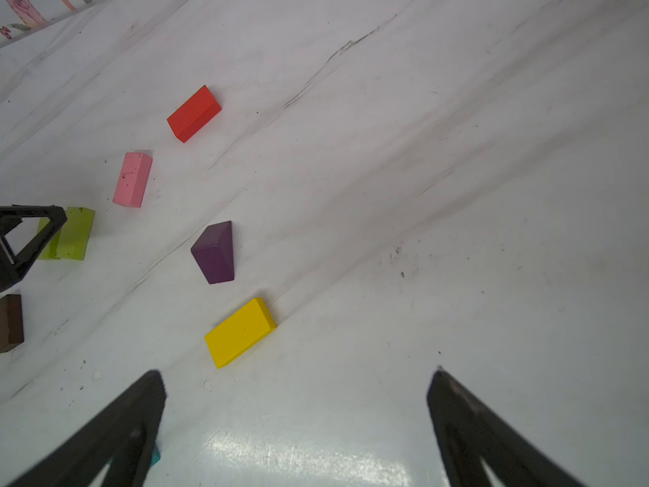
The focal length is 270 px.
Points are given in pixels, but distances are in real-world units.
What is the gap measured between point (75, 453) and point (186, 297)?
0.229 meters

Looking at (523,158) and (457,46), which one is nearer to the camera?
(523,158)

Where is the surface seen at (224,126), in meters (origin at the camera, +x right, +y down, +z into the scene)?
(-0.116, -0.127, 0.297)

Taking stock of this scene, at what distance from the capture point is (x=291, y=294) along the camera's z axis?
0.817 feet

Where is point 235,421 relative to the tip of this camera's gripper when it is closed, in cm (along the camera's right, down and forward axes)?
(-6.8, 10.0, 14.3)

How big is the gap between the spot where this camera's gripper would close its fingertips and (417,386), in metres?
0.157

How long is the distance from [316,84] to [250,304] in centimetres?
22.0

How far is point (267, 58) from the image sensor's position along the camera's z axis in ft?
0.990

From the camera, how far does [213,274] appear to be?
258 mm

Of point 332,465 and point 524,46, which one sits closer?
point 332,465

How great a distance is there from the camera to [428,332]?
0.734 feet

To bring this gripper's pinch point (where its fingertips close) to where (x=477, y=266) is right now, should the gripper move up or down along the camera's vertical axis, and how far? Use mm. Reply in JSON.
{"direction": "up", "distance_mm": 30}

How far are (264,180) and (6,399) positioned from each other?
1.294ft

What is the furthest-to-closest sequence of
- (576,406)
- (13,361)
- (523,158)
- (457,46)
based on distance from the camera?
(13,361) > (457,46) > (523,158) > (576,406)

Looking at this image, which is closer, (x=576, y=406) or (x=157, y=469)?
(x=576, y=406)

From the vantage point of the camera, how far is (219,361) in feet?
0.772

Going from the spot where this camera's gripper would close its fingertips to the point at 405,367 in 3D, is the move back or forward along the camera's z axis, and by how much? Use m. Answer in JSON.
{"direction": "forward", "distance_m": 0.127}

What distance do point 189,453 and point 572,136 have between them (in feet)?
1.320

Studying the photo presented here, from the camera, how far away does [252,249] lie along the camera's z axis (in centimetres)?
26.4

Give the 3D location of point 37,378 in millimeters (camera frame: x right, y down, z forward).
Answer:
(-334, 148, 288)

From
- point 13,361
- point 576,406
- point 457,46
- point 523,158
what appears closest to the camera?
point 576,406

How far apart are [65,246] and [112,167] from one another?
0.351 feet

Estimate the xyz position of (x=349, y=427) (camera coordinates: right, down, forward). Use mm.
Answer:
(18, 134, 222)

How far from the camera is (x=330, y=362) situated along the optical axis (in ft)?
0.766

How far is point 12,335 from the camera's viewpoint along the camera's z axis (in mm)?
293

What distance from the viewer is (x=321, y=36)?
0.292 meters

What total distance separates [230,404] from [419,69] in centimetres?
33.8
